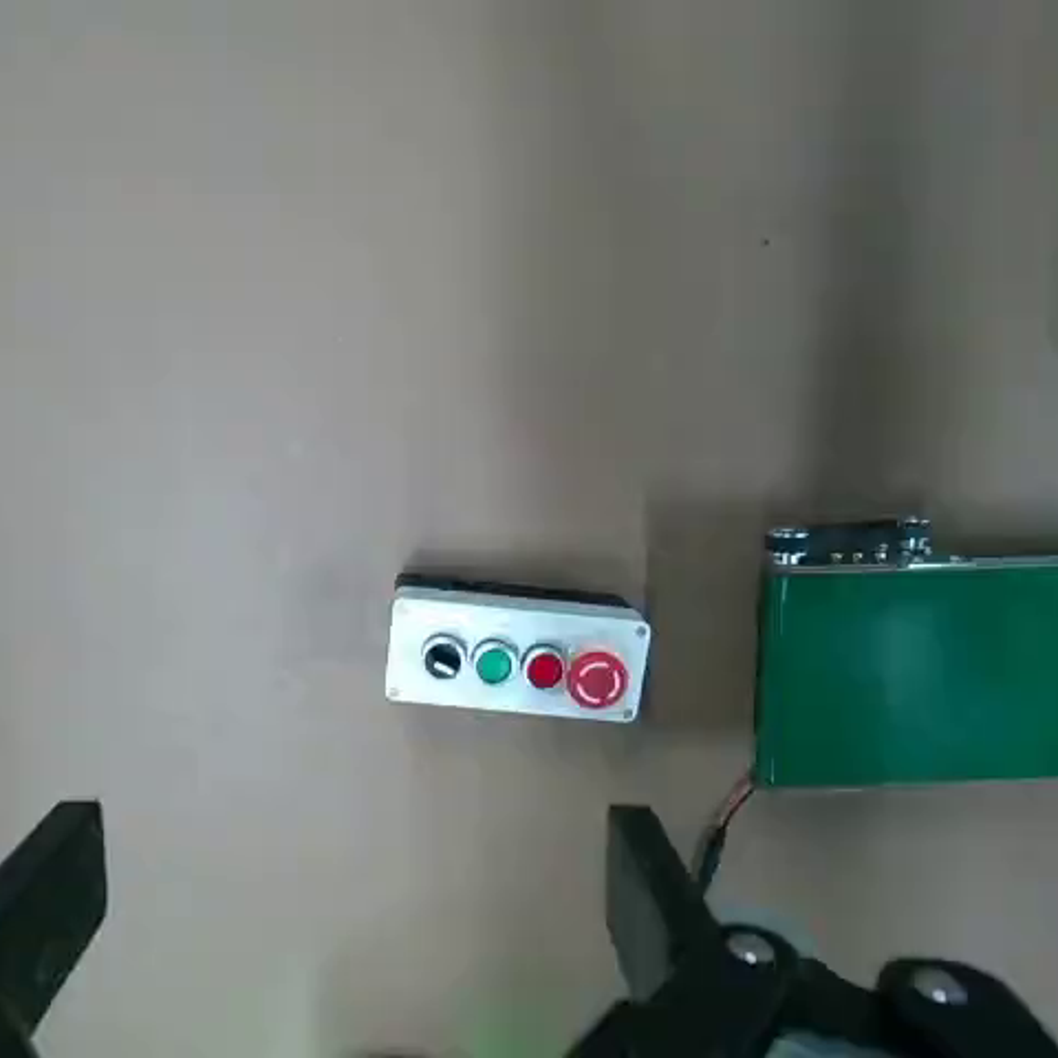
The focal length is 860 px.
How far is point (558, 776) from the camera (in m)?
0.654
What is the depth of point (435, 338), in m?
0.587
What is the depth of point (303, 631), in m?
0.630
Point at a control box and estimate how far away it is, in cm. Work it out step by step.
Location: (519, 653)
Opposite edges: (388, 630), (649, 655)
Size in pixels = sqrt((649 - 388)^2 + (655 - 630)^2) = 262 px
True size: about 17.2 cm
Depth = focal length * true size / size in pixels = 860 * 17.2 / 262 = 56.5 cm
